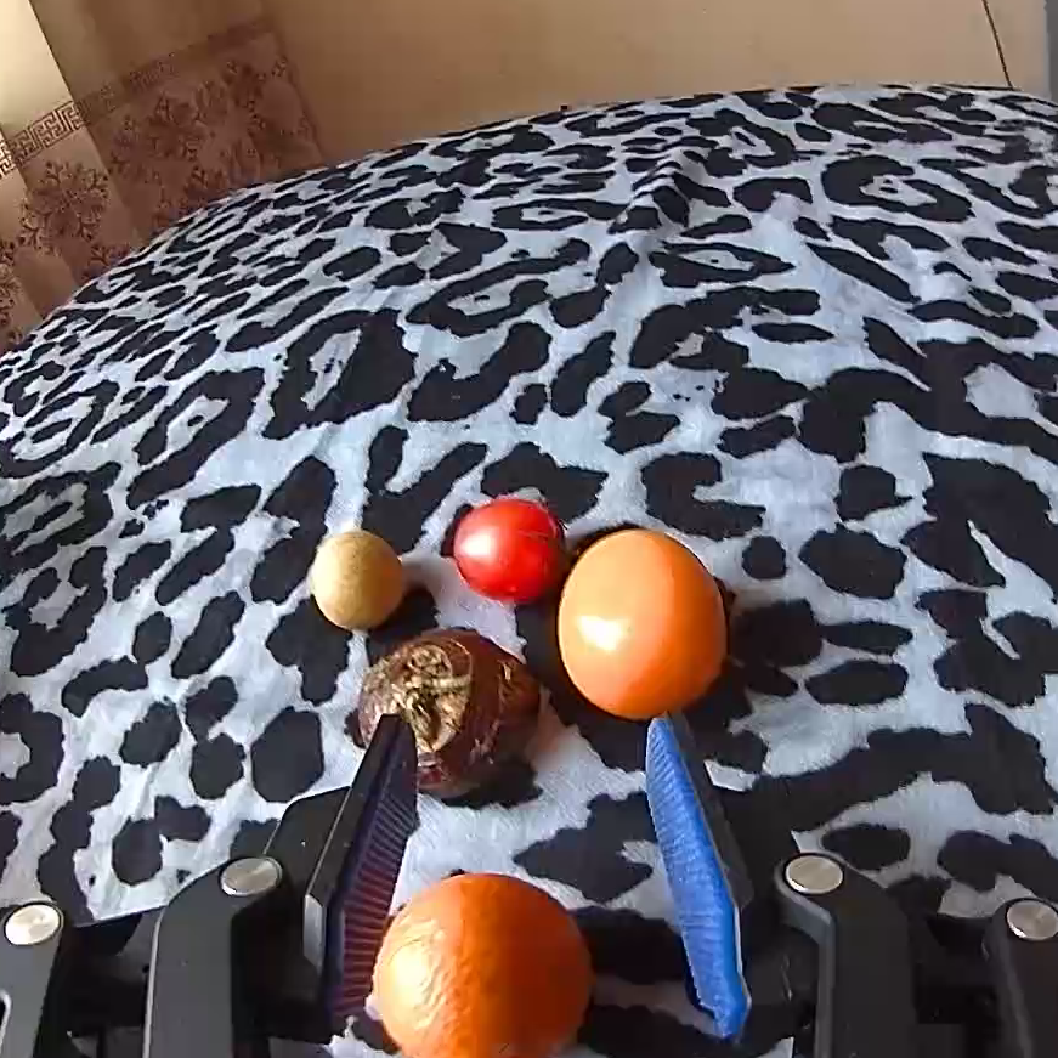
Is the red tomato at (508, 549) supposed to come closer to the camera or go farther from the camera to get to the smooth orange fruit at (480, 966)? -> Closer
If the robot picked up the dark wrinkled fruit at (467, 697) and carried it to the smooth orange fruit at (480, 966), would that object end up farther from the camera or closer to it than where it started? -> Closer
Is the measured width of the red tomato at (508, 549) above 0.063 m? -> Nope
As seen in the frame, should the red tomato at (508, 549) be carried up or down to reach the smooth orange fruit at (480, 966)? -> Down
